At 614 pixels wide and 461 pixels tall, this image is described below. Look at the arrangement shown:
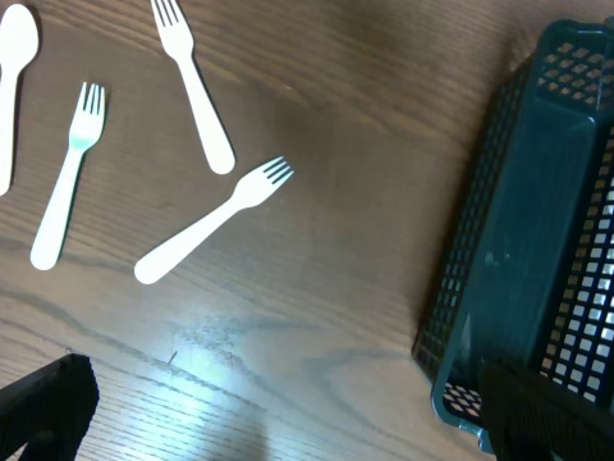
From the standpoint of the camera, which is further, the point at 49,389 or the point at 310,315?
the point at 310,315

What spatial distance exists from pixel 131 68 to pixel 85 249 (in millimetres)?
161

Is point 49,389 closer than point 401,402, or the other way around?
point 49,389

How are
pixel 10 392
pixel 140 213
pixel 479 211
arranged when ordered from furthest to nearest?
pixel 140 213 → pixel 479 211 → pixel 10 392

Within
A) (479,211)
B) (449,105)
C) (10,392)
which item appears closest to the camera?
(10,392)

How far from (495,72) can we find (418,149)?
0.334 ft

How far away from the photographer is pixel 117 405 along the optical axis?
34.3 centimetres

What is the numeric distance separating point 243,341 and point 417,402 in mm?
162

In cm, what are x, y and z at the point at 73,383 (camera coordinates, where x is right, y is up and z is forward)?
(-5.0, -3.3, 8.6)

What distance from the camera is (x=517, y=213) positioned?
382 millimetres

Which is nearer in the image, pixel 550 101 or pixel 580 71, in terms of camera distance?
pixel 580 71

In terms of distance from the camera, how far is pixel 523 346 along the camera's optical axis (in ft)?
1.24

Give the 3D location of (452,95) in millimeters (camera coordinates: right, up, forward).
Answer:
(130, 121, 380)

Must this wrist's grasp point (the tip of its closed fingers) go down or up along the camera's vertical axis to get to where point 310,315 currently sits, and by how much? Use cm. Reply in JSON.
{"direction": "down", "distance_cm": 4.0}

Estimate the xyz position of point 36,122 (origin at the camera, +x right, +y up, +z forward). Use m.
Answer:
(-0.232, 0.093, 0.341)

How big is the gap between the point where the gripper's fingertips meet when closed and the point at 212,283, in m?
0.27

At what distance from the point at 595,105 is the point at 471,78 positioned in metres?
0.11

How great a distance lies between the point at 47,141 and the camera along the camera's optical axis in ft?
1.12

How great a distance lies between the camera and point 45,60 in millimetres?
343

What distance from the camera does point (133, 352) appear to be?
34.5 cm

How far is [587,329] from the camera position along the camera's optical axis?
1.089 feet

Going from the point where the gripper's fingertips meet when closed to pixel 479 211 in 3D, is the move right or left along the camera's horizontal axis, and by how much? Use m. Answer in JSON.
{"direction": "right", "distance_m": 0.137}

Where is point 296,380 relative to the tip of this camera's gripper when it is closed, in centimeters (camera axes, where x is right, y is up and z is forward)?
(-0.3, -9.6, 26.4)

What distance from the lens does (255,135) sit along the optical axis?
0.36 m

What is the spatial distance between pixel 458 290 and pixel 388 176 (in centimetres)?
11.6

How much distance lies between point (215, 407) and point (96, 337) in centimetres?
11.8

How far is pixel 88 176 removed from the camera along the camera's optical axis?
0.34 meters
